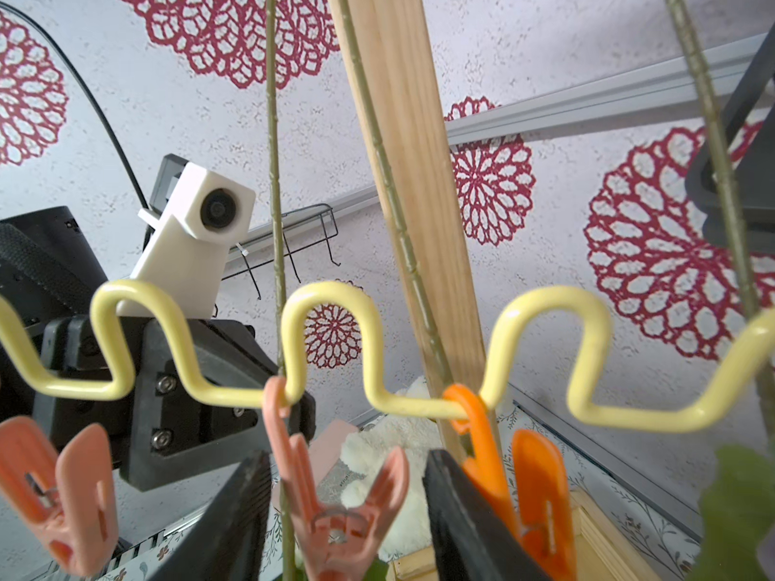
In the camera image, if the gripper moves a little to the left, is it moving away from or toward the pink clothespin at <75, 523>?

toward

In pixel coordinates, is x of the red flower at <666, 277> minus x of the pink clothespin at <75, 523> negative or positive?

positive

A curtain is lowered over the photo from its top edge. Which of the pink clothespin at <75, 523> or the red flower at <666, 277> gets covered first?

the red flower

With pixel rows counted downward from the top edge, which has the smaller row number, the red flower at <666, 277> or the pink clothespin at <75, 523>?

the red flower

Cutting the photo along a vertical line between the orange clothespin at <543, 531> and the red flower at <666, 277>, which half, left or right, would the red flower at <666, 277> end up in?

right

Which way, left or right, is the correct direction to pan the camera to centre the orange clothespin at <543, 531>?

right

